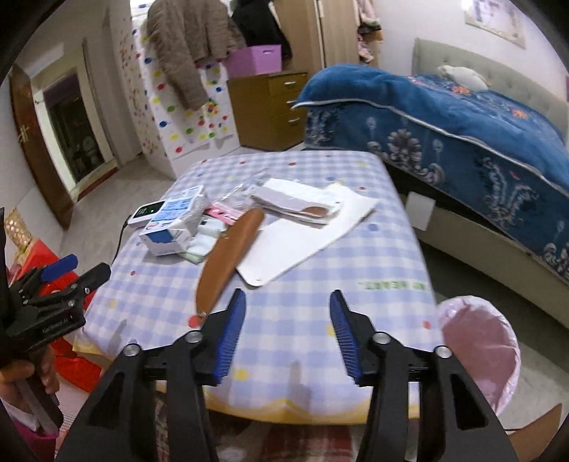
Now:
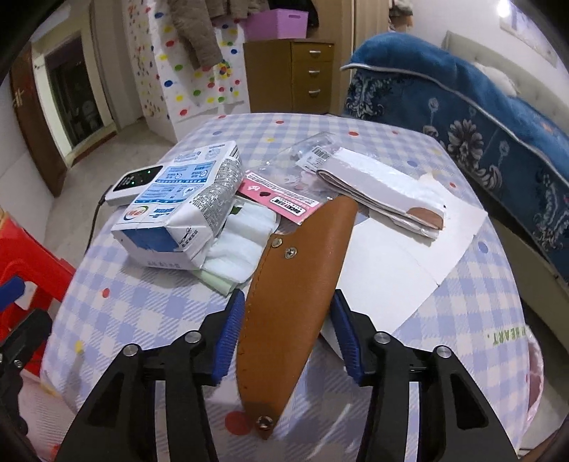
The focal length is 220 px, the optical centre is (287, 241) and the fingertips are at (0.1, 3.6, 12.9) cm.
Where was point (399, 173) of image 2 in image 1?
[308, 187]
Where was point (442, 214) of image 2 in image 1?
[331, 207]
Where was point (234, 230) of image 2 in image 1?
[202, 232]
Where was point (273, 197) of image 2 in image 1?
[225, 214]
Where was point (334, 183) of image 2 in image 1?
[260, 201]
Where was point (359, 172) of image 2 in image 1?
[277, 192]
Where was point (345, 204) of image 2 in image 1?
[255, 211]
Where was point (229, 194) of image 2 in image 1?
[199, 214]
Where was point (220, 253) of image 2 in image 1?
[195, 244]
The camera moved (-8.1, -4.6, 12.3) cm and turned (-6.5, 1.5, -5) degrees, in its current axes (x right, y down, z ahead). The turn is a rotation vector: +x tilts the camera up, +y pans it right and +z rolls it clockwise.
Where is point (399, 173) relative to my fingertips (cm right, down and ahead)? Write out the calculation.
Match in image 1: (308, 187)
Lens distortion: too large to triangulate
Depth by eye ≈ 19.1 cm
Right of the camera ≈ 11.1 cm
Down from the camera ≈ -6.7 cm
From the fingertips = (right, down, depth) - fingertips = (11.1, -6.7, 19.1) - (0.1, 3.6, 12.9) = (11.0, -10.3, 6.2) cm
Between the fingers? no
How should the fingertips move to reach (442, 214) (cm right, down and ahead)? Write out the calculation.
Match in image 1: (331, 207)
Lens distortion: too large to triangulate
Depth by eye ≈ 15.5 cm
Right of the camera ≈ 13.5 cm
Down from the camera ≈ -2.4 cm
From the fingertips = (right, down, depth) - fingertips = (13.5, -2.4, 15.5) - (0.1, 3.6, 12.9) = (13.4, -6.0, 2.6) cm
Between the fingers? no
